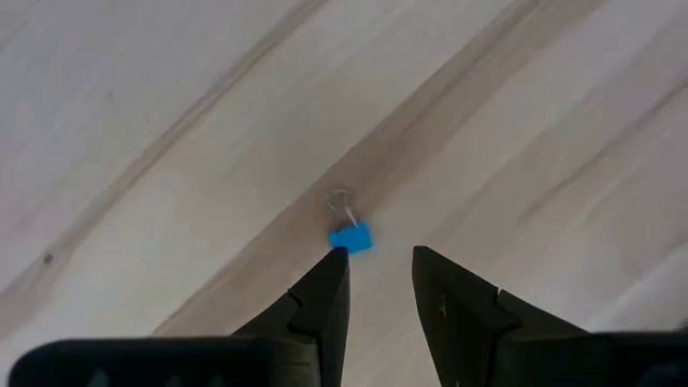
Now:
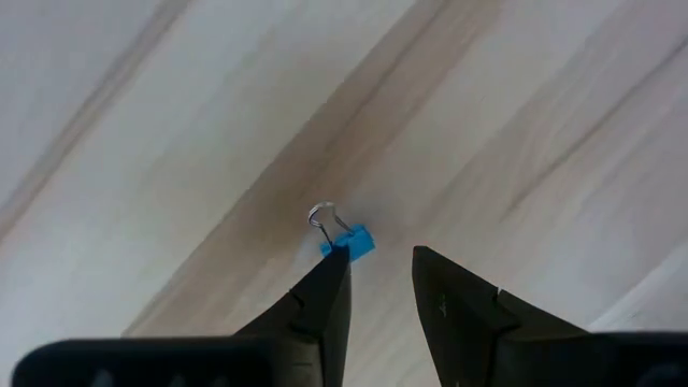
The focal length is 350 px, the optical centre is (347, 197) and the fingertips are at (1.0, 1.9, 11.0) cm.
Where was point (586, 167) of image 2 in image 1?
[590, 186]
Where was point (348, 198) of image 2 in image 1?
[387, 201]
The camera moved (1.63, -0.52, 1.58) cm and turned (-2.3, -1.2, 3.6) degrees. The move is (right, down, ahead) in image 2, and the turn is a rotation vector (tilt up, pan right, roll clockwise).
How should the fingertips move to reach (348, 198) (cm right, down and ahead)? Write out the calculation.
Same point in image 1: (387, 201)
Lens distortion: small
Corrected for the turn = (387, 201) rotated by (2.3, 1.2, -3.6) degrees = (394, 184)
Shift in x = 394 - 348 = 46 px
Pixels from centre = 394 - 347 = 47 px
Depth = (focal length · move right - pixels from centre · move ahead) / shift = (350 · 1.63 - 47 · 1.58) / 46 = (570.5 - 74.26) / 46 = 496.24 / 46 = 10.8 cm
Right of the camera = (x - centre x) · depth / focal length = (348 - 347) · 10.8 / 350 = 0.0 cm
Down from the camera = (y - centre y) · depth / focal length = (198 - 197) · 10.8 / 350 = 0.0 cm
Offset = (right, down, depth) - fingertips = (0.0, 0.0, 10.8) - (1.0, 1.9, 11.0) = (-1.0, -1.9, -0.2) cm
Between the fingers? no
